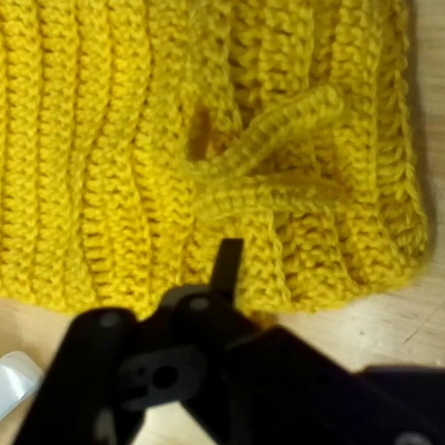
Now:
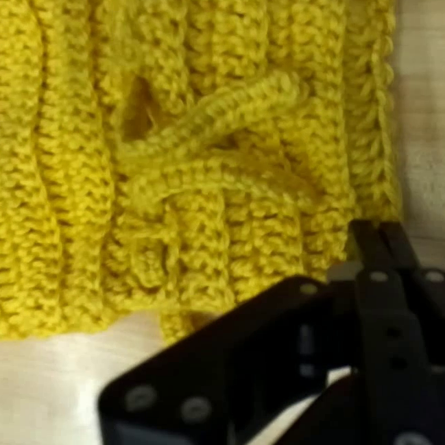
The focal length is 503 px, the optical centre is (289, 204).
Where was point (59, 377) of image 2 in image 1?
hidden
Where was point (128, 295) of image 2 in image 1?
hidden
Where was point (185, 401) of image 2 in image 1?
on the gripper
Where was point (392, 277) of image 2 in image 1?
on the gripper
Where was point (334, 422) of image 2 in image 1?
on the gripper
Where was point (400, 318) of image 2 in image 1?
on the gripper
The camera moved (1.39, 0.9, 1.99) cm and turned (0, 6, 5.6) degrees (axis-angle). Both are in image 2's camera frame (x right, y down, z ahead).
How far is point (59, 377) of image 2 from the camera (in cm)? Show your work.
Match in image 1: hidden, so can't triangulate
Estimated depth ≈ 23.4 cm
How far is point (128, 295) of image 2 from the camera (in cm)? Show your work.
Match in image 1: hidden, so can't triangulate
Estimated depth ≈ 19.6 cm
